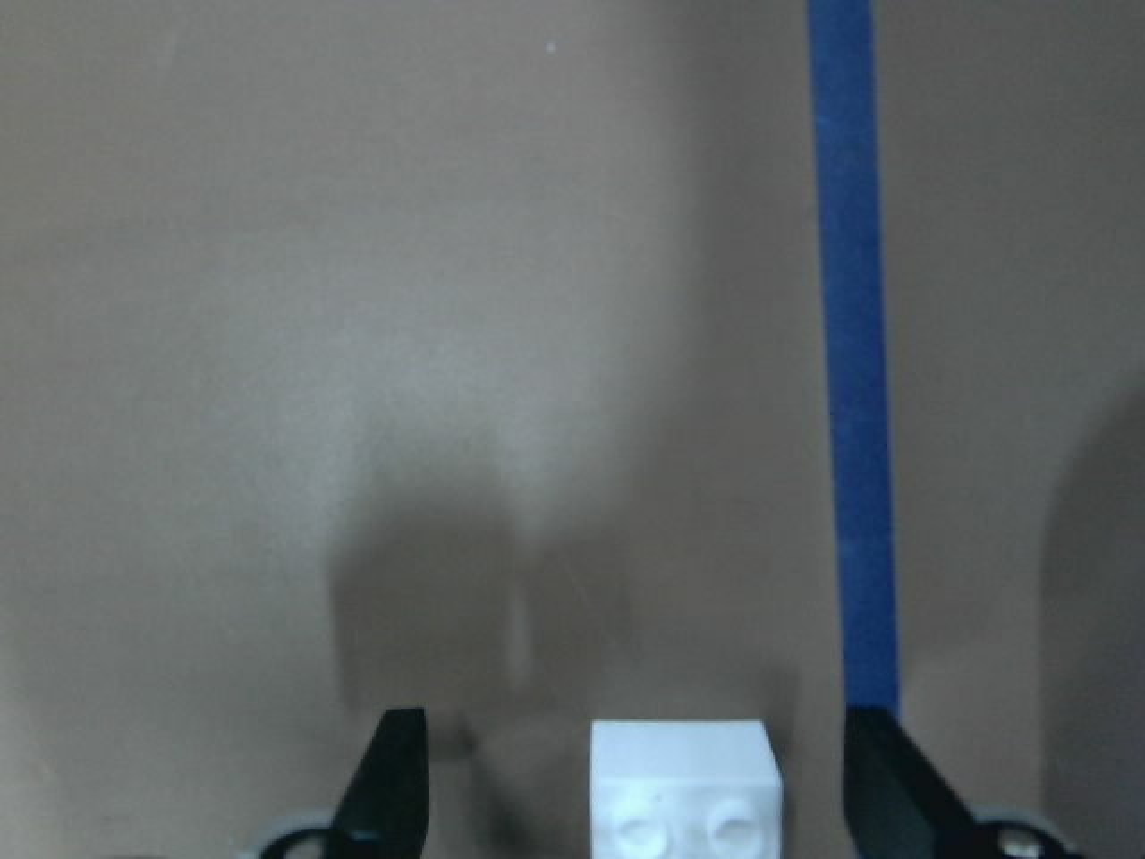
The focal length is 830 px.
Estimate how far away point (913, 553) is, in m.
0.15
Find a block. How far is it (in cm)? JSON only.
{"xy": [682, 788], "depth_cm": 14.7}
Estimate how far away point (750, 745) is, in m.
0.15
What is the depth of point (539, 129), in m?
0.14
